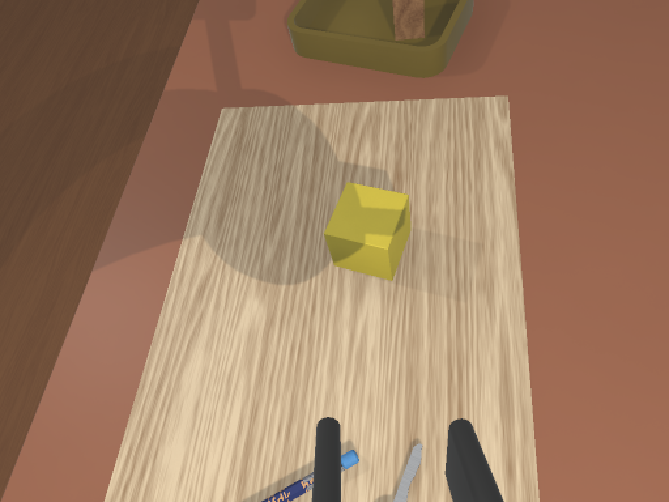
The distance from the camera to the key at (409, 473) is 280 millimetres.
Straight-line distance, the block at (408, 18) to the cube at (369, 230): 228 millimetres.
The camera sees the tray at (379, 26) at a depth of 476 millimetres.
